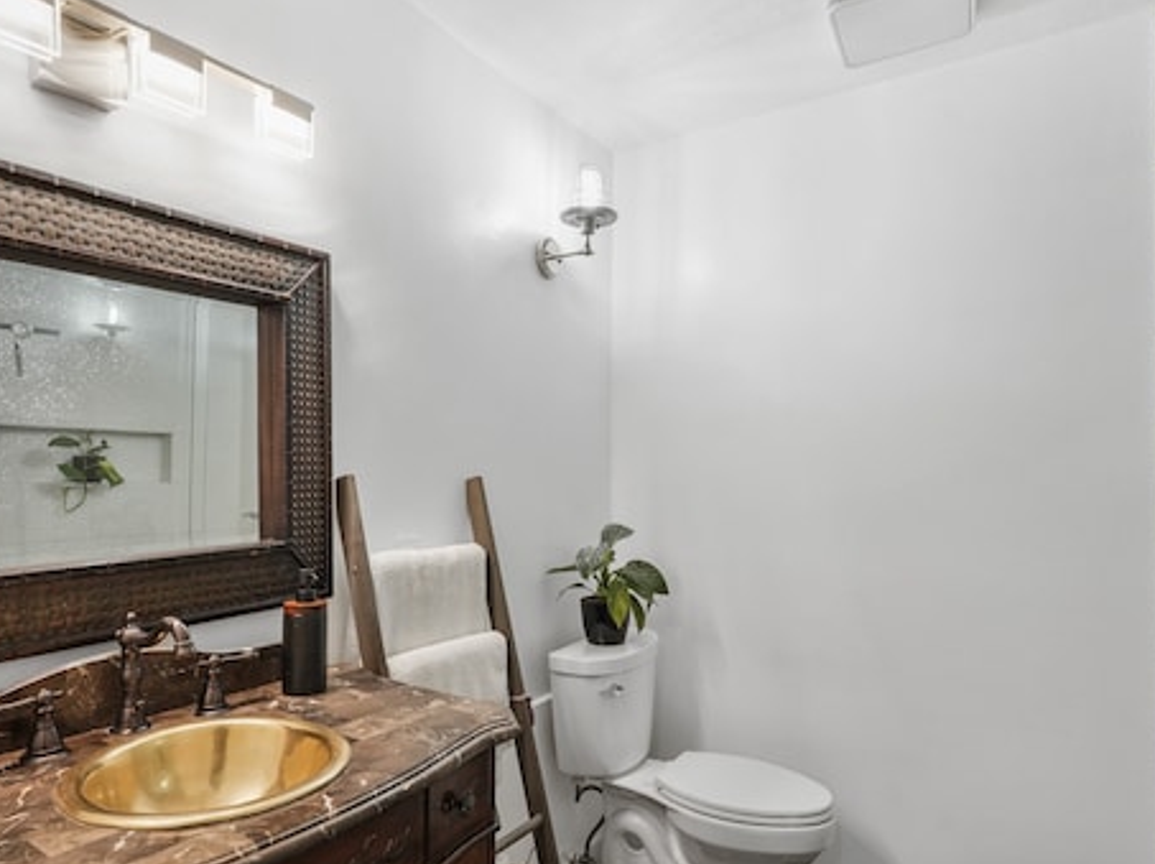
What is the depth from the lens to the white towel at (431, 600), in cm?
180.1
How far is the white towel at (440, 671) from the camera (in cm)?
180.3
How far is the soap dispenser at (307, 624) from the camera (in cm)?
143.8
